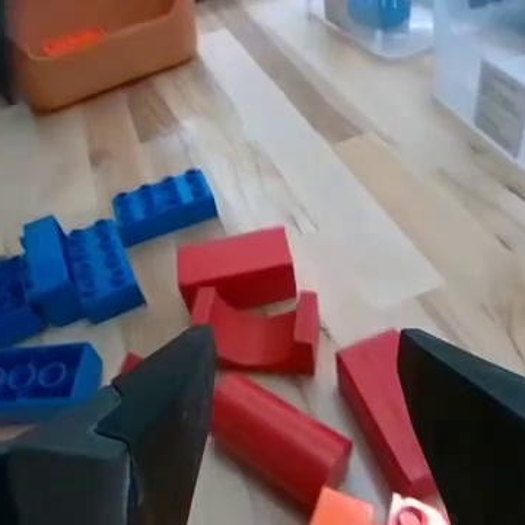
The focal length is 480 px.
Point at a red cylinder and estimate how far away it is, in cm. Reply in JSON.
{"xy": [298, 452], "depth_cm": 18.2}
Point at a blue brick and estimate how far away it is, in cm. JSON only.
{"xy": [19, 384], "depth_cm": 23.0}
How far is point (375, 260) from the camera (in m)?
0.276
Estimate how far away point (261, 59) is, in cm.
47.3
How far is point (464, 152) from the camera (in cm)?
33.2
